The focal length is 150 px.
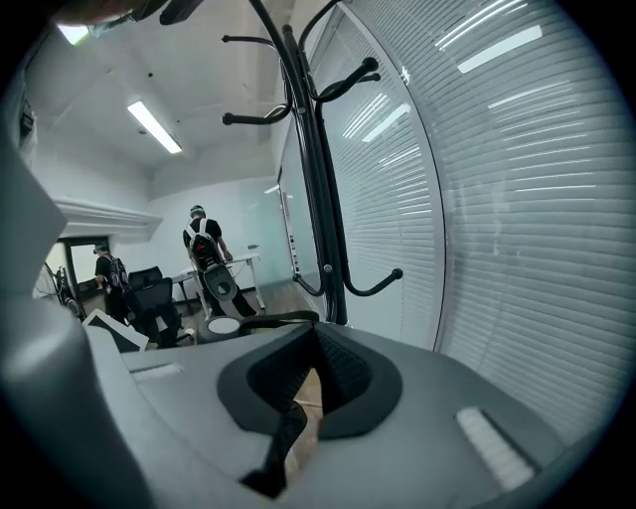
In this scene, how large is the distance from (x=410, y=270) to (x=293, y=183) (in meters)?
1.894

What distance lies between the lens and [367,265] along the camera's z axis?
0.770 metres

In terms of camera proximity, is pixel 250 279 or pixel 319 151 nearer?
pixel 319 151

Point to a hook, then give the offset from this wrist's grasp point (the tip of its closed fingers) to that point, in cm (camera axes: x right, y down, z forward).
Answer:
[383,283], offset (13.7, 1.2, 17.2)

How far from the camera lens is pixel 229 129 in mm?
2485

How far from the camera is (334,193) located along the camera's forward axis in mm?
236

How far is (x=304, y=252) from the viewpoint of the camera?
2.150 meters

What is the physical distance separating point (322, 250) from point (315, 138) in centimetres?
17.9

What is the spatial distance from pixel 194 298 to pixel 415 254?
429.8cm

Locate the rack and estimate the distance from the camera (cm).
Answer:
(318, 200), 22.0 cm

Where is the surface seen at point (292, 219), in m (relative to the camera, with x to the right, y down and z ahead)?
(-0.401, -0.529, 2.435)

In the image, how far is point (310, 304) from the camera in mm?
2521

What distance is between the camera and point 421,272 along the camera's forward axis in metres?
0.463

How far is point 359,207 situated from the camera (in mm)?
734

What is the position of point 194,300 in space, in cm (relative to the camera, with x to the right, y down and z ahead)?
(-297.4, 120.6, 294.9)

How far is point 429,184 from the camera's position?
1.201 feet

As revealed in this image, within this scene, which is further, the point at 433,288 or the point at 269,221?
the point at 269,221

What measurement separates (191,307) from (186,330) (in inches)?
48.33

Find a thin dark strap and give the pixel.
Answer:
(283,438)

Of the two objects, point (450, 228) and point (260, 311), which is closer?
point (450, 228)
